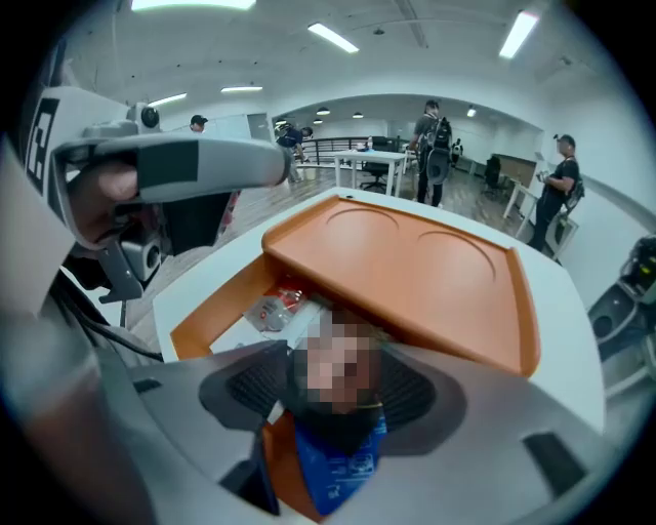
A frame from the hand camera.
Question: What's the distance to the surface at (206, 273) from the camera position (cm)?
Answer: 22.9 cm or so.

Question: Is the surface at (315, 299) less than 30 cm from the camera?
Answer: Yep.

Question: depth from camera for the surface at (280, 330)
Measure in cm.
Answer: About 13.8 cm from the camera.

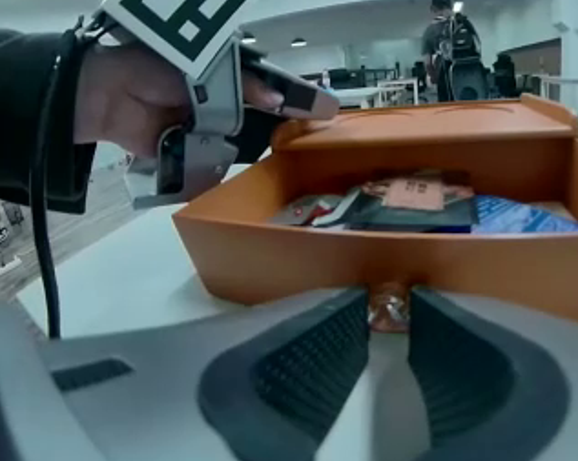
Question: What's the distance to the surface at (272, 232) from the camera position (cm)?
Answer: 13.3 cm or so.

Question: Is the surface at (148, 128) less than 9 cm from the camera?
Answer: Nope.

Question: depth from camera for the surface at (267, 39)
Measure in cm.
Answer: About 531.5 cm from the camera.

